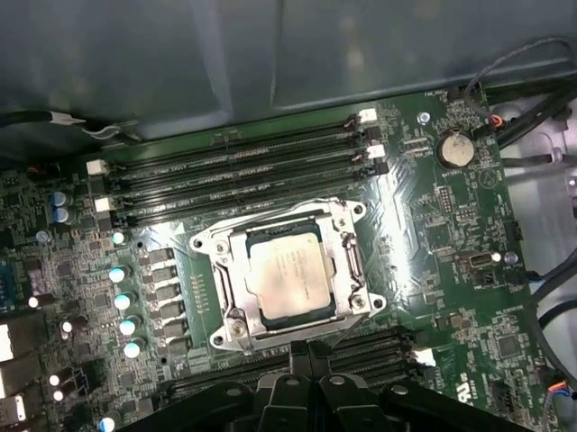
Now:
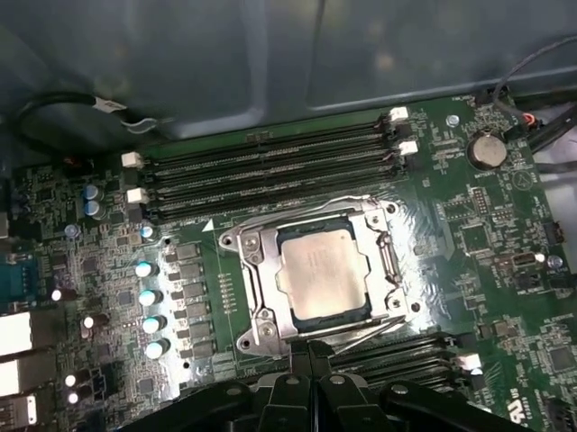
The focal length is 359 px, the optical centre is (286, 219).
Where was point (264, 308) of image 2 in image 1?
[235, 307]
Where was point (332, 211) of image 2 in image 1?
[300, 213]
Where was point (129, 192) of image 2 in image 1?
[96, 201]
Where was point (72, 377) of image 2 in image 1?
[56, 377]
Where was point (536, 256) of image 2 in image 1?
[493, 255]
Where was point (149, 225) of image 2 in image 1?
[120, 231]
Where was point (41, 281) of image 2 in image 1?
[18, 286]
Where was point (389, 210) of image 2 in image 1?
[356, 210]
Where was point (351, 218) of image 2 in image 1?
[318, 220]
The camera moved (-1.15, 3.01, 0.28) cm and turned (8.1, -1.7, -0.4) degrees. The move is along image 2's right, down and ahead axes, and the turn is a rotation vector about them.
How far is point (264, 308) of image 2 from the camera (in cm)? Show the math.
Same point in image 1: (235, 307)
Lens distortion: small
With the camera's turn undone = (235, 307) rotated by (-8.1, 1.7, 0.4) degrees = (243, 362)
Shift in y = 362 - 308 = 54 px
Pixels from centre = 362 - 219 = 143 px
Depth = (focal length * move down - pixels from centre * move ahead) / shift = (359 * 3.01 - 143 * 0.28) / 54 = (1080.59 - 40.04) / 54 = 1040.55 / 54 = 19.3 cm
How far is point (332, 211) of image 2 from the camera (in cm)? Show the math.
Same point in image 1: (300, 213)
Lens distortion: small
With the camera's turn undone = (300, 213) rotated by (-8.1, 1.7, 0.4) degrees = (311, 264)
Shift in y = 264 - 211 = 53 px
Pixels from centre = 264 - 219 = 45 px
Depth = (focal length * move down - pixels from centre * move ahead) / shift = (359 * 3.01 - 45 * 0.28) / 53 = (1080.59 - 12.6) / 53 = 1067.99 / 53 = 20.2 cm
